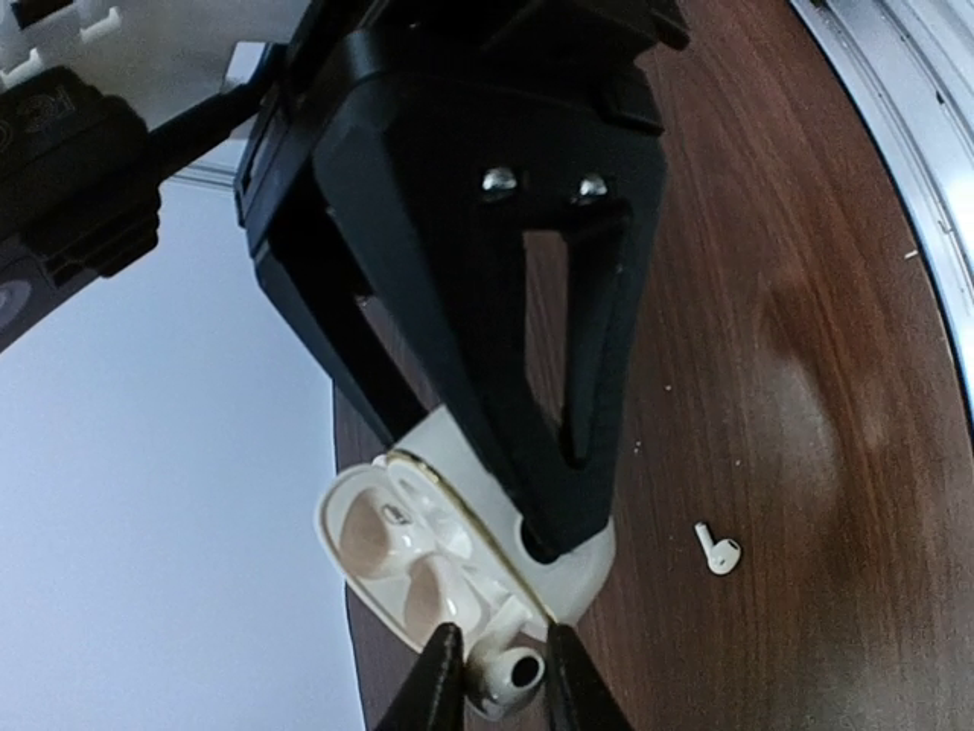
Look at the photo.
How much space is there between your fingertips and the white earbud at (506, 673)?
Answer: 1.3cm
